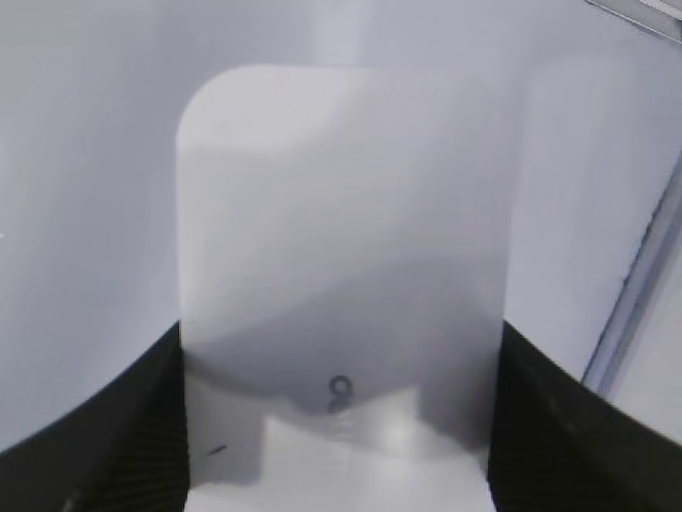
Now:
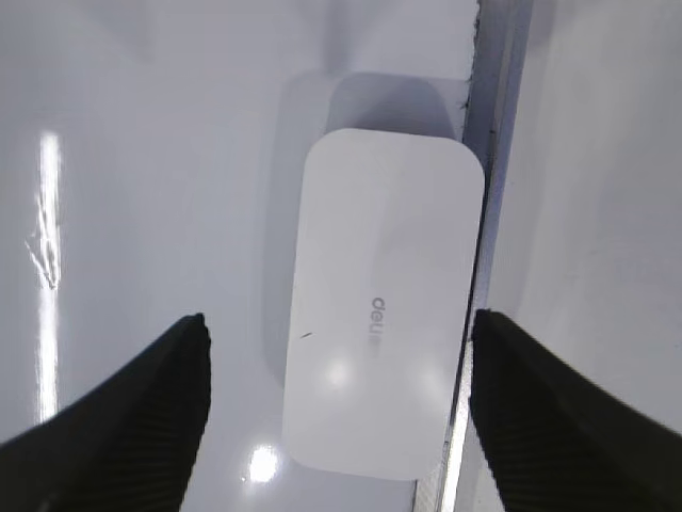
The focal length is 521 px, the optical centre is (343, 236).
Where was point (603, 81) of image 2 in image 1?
out of view
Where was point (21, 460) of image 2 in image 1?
on the gripper
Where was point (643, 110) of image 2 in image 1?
out of view
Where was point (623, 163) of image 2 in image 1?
out of view
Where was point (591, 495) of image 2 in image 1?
on the gripper
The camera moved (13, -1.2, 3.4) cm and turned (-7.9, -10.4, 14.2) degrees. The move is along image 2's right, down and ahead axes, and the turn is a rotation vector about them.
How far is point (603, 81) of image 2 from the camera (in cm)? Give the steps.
Same point in image 1: out of view, so can't triangulate
Estimated depth ≈ 19.8 cm
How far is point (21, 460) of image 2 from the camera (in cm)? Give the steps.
Same point in image 1: it moves with the camera, so can't triangulate
Estimated depth ≈ 6.7 cm
